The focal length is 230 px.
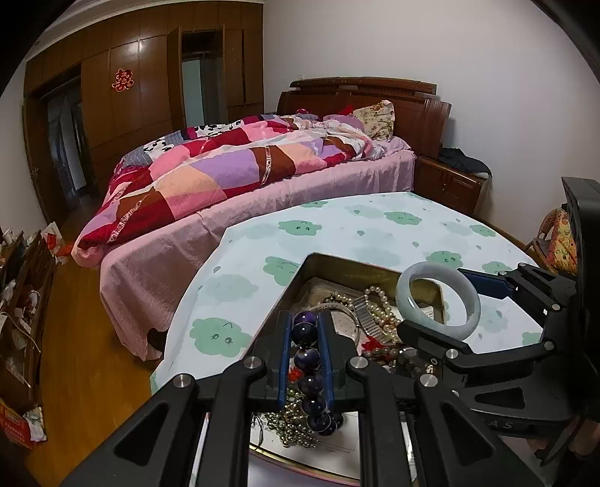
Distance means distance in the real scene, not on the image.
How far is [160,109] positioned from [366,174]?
8.971 feet

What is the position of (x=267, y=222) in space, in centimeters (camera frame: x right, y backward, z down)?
(-5.6, -36.6, -5.7)

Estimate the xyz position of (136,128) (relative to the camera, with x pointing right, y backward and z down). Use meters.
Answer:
(-2.059, -1.962, -1.609)

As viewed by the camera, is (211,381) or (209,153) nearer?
(211,381)

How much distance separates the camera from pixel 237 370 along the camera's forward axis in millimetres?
72

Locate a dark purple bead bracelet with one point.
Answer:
(310, 369)

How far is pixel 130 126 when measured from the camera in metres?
1.886

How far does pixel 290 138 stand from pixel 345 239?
1012 mm

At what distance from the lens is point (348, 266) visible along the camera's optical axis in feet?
0.794

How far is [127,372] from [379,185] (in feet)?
5.299

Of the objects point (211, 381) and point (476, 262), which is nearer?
point (211, 381)

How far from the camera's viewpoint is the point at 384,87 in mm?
1474

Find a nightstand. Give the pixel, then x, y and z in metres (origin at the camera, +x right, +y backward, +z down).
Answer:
[450, 184], at (1.004, -1.275, -0.504)

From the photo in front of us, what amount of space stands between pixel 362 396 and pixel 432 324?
8.7cm

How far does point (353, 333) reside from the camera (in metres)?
0.214

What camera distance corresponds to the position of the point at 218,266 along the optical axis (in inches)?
11.40

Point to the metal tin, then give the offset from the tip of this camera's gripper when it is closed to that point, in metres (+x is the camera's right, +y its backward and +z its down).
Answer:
(339,262), offset (0.040, -0.113, -0.030)

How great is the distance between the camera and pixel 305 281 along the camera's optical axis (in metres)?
0.263

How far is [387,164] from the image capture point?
1260 millimetres

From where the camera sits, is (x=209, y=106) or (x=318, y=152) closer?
(x=318, y=152)
